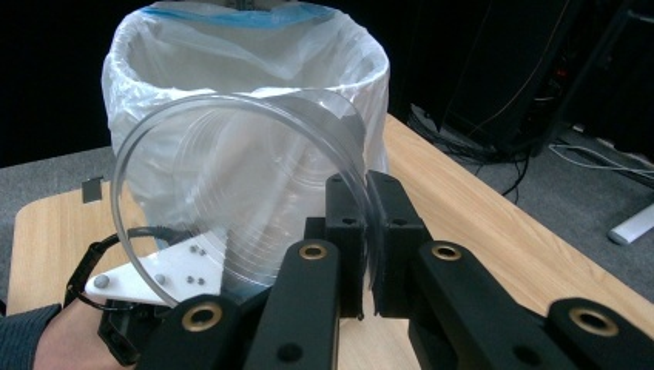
Point (262, 30) has a depth from the camera of 30.0 centimetres.
The distance from the camera to the lined pedal bin at (249, 70) comes out to 32.6 centimetres.
The camera sees point (26, 321) at a depth of 24.9 centimetres.
The distance from the camera to point (594, 184) comes out to 157.0 centimetres.
The straight-line distance between point (648, 110) and the lined pedal bin at (249, 70) is 211.5 centimetres.
